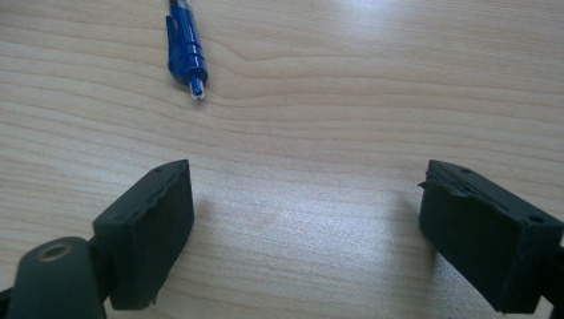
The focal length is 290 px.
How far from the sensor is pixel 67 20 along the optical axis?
0.155m

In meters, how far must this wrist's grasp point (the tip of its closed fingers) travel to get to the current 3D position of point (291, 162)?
0.009

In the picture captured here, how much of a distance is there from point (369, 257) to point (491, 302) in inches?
1.45

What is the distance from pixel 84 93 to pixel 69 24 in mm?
53

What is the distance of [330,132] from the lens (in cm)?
12.0

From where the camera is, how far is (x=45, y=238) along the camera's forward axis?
3.94 inches

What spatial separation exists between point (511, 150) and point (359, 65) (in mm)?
73

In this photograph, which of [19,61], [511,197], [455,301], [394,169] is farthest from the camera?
[19,61]

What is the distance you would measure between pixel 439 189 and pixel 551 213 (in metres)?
0.062

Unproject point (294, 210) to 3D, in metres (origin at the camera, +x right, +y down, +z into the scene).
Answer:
(0.005, 0.018, 0.105)

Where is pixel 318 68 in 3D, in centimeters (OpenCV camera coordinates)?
(1.8, -4.4, 13.7)

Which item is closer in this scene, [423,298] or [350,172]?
[423,298]

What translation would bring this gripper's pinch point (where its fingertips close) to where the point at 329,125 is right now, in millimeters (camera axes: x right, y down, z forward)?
(11, -23, 9)

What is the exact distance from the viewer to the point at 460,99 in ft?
0.421

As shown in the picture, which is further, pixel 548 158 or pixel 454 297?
pixel 548 158

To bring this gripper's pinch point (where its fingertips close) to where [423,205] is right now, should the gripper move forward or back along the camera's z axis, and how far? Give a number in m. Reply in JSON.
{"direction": "back", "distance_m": 0.024}

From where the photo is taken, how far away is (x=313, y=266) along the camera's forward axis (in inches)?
3.78

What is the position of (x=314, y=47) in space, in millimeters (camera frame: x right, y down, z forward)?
(17, -56, 144)

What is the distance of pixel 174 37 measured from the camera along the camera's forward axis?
0.135m

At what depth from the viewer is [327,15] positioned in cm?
15.6

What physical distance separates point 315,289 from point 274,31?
0.405ft

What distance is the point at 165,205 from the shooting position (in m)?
0.073

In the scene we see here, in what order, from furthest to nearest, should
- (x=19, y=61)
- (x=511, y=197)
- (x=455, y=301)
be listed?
(x=19, y=61)
(x=455, y=301)
(x=511, y=197)

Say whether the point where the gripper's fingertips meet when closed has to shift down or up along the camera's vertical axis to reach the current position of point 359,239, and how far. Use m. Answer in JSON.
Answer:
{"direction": "down", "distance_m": 0.019}

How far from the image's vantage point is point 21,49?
14.4 cm

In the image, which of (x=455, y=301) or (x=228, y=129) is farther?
(x=228, y=129)

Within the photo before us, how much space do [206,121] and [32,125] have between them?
7.4cm
